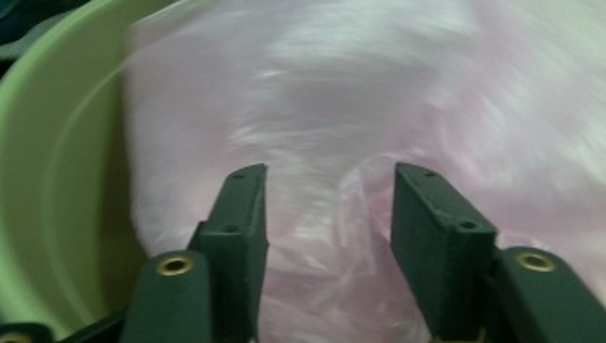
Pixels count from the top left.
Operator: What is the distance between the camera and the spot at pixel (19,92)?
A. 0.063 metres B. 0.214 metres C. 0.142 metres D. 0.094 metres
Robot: C
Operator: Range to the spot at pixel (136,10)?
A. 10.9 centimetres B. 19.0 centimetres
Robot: B
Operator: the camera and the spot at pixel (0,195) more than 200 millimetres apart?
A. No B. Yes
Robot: A
